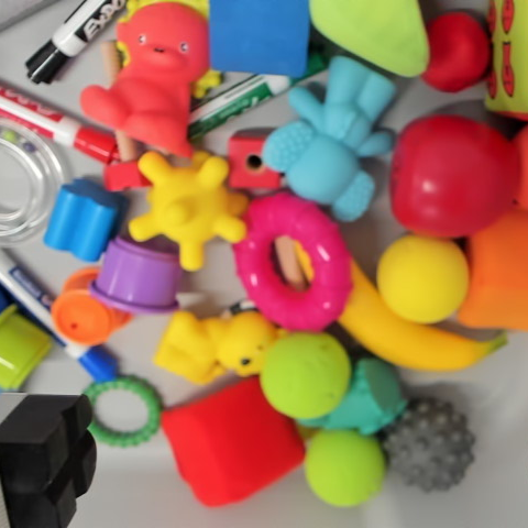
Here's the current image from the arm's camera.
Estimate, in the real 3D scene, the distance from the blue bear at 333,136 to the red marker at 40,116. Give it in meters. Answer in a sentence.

The actual distance between the blue bear at 333,136 and the red marker at 40,116 is close to 0.182 meters.

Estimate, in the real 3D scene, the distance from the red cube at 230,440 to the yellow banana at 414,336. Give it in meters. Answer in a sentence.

The actual distance between the red cube at 230,440 and the yellow banana at 414,336 is close to 0.149 meters.

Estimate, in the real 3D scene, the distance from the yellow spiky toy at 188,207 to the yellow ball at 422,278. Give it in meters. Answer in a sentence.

The actual distance between the yellow spiky toy at 188,207 and the yellow ball at 422,278 is close to 0.152 meters.

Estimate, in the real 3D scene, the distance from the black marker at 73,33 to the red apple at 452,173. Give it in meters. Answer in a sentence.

The actual distance between the black marker at 73,33 and the red apple at 452,173 is close to 0.237 meters.

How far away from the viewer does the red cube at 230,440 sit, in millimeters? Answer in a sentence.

The distance from the camera to the red cube at 230,440 is 395 millimeters.

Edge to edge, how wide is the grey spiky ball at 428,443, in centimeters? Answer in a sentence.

In reality, the grey spiky ball at 428,443 is 6.3 centimeters wide.

